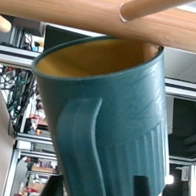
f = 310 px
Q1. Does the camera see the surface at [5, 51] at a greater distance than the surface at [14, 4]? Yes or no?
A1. Yes

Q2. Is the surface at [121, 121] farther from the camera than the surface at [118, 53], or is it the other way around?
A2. The surface at [118, 53]

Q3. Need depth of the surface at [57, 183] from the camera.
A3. Approximately 15.5 cm

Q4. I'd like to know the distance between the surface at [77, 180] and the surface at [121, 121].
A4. Approximately 3.5 cm

